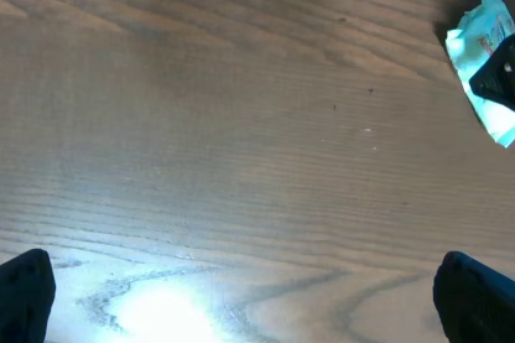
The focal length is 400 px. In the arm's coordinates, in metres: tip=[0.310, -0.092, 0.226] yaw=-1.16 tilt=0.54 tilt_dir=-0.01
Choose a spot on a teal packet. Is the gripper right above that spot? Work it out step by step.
Teal packet: at (484, 26)
Going straight down, the gripper lands at: (172, 181)
Offset right in the picture: about 0.268 m
Offset up in the picture: about 0.136 m
Picture right, in the arm's axes = (cos(yaw), sin(yaw)) = (cos(-1.16), sin(-1.16)) = (0.399, -0.917)
Picture up, in the arm's axes = (-sin(yaw), cos(yaw)) = (0.917, 0.399)
Move = offset right * picture right + offset up * picture up = 0.268 * (0.399, -0.917) + 0.136 * (0.917, 0.399) = (0.232, -0.191) m
Goal = tip + move = (0.310, -0.092) + (0.232, -0.191) = (0.542, -0.283) m
Distance to move = sqrt(0.232^2 + (-0.191)^2) = 0.301 m
Lined up (within 0.02 m)? 0.301 >= 0.02, so no
